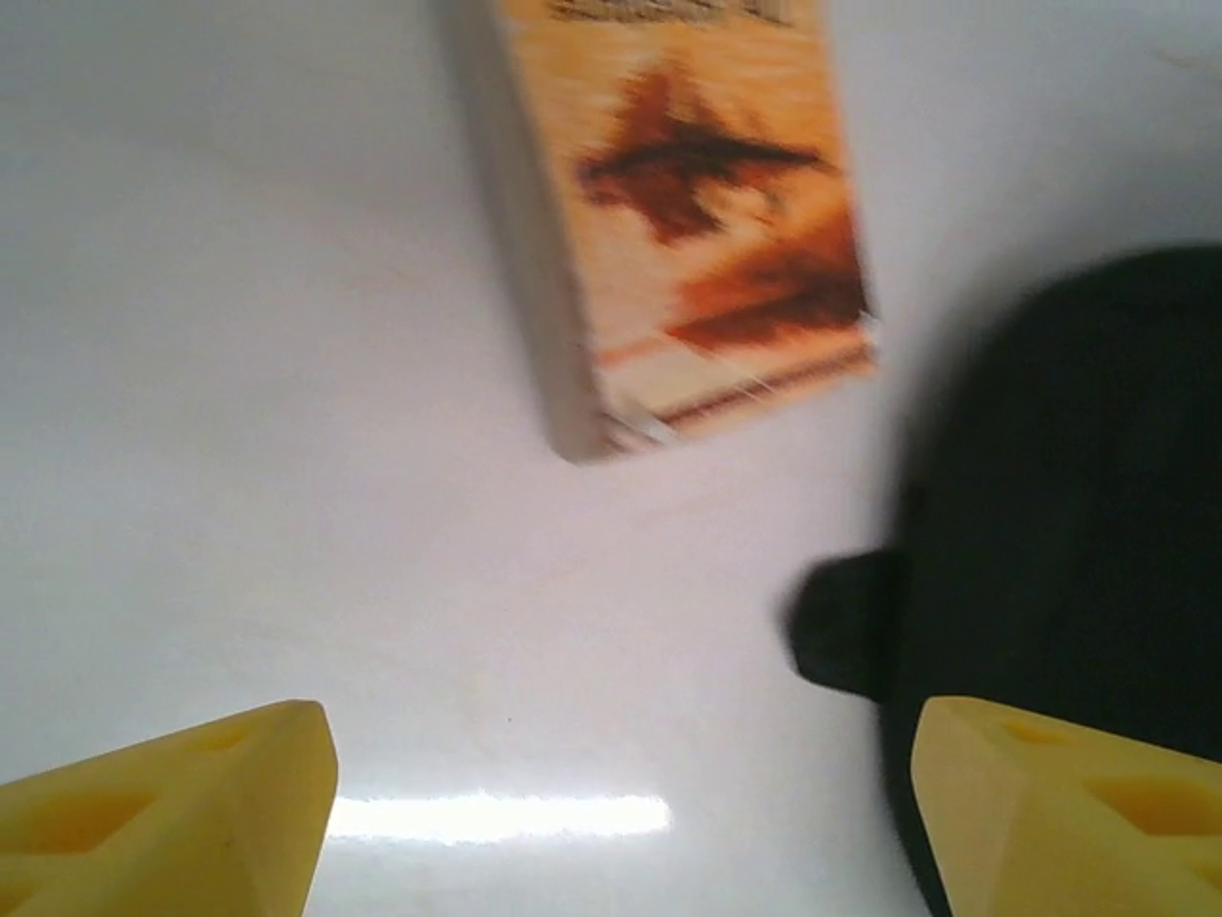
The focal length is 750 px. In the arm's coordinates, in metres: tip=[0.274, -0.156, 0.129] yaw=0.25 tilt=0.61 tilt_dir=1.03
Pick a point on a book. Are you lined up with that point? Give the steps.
Book: at (659, 142)
Going straight down, the gripper lands at: (432, 580)
Offset right in the picture ≈ 0.053 m
Offset up in the picture ≈ 0.109 m
Picture right, in the arm's axes = (cos(yaw), sin(yaw)) = (cos(0.25), sin(0.25)) = (0.969, 0.247)
Picture up, in the arm's axes = (-sin(yaw), cos(yaw)) = (-0.247, 0.969)
Move = offset right × picture right + offset up × picture up = 0.053 × (0.969, 0.247) + 0.109 × (-0.247, 0.969) = (0.024, 0.119) m
Target = tip + move = (0.274, -0.156) + (0.024, 0.119) = (0.298, -0.037) m
Distance to move = √(0.024² + 0.119²) = 0.121 m
Lined up (within 0.02 m)? 0.121 ≥ 0.02, so no
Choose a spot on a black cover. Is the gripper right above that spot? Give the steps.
Black cover: at (1045, 581)
Going straight down, the gripper lands at: (432, 580)
Offset right in the picture ≈ 0.189 m
Offset up in the picture ≈ -0.013 m
Picture right, in the arm's axes = (cos(yaw), sin(yaw)) = (cos(0.25), sin(0.25)) = (0.969, 0.247)
Picture up, in the arm's axes = (-sin(yaw), cos(yaw)) = (-0.247, 0.969)
Move = offset right × picture right + offset up × picture up = 0.189 × (0.969, 0.247) + (-0.013) × (-0.247, 0.969) = (0.186, 0.034) m
Target = tip + move = (0.274, -0.156) + (0.186, 0.034) = (0.460, -0.122) m
Distance to move = √(0.186² + 0.034²) = 0.189 m
Lined up (within 0.02 m)? 0.189 ≥ 0.02, so no
